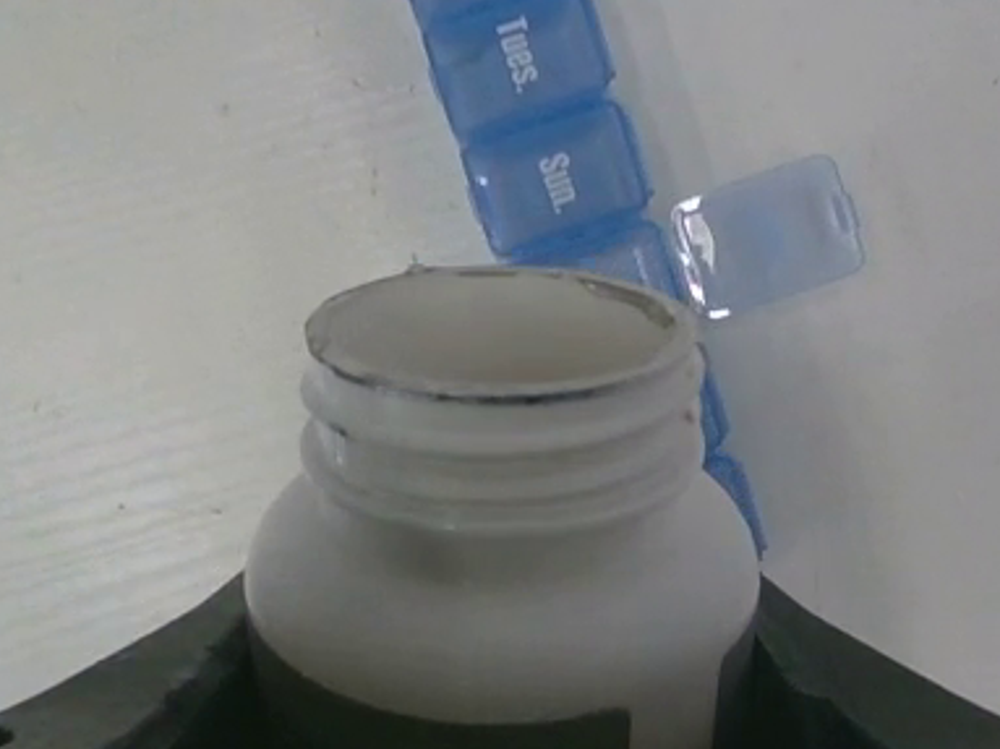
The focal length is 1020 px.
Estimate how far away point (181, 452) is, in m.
0.252
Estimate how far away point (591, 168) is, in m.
0.228
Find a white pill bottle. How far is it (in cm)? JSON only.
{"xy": [502, 580], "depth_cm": 8.1}
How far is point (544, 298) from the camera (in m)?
0.097
